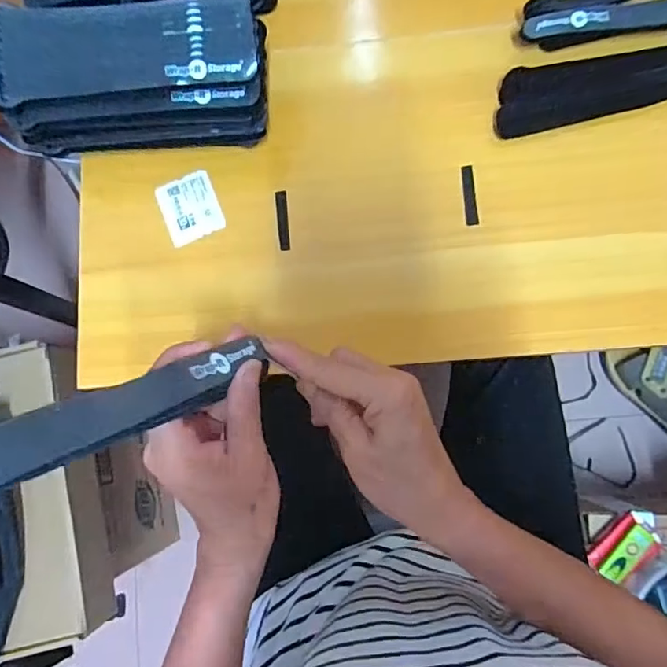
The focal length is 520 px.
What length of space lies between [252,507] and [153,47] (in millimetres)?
339

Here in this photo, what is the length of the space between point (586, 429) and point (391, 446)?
2.428ft

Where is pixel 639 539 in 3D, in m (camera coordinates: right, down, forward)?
(0.387, 0.261, 0.664)

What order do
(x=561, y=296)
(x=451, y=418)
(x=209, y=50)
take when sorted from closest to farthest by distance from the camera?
(x=209, y=50)
(x=561, y=296)
(x=451, y=418)

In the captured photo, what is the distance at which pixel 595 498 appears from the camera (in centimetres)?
79.2

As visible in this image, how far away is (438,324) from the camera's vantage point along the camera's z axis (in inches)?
16.80

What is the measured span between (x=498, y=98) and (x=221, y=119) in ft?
0.787

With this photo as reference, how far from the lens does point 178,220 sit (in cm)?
46.2

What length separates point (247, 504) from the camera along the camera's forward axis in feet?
0.890

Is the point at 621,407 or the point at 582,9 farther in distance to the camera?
the point at 621,407

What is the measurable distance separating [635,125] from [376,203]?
0.761 feet

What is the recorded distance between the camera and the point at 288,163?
1.520ft

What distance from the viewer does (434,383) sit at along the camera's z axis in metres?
0.603

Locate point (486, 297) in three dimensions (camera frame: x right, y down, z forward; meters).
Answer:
(0.126, -0.030, 0.432)

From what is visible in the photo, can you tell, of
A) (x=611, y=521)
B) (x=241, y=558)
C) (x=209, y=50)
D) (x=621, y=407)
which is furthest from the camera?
(x=621, y=407)

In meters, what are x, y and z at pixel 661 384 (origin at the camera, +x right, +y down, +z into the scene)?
(0.523, 0.081, 0.838)

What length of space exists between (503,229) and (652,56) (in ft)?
0.644

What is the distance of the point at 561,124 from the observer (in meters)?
0.458

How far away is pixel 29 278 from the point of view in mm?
1055

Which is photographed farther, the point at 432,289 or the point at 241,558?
the point at 432,289

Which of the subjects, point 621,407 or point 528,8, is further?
point 621,407

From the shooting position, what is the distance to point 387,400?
0.280 m

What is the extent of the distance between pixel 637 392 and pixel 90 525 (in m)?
0.833
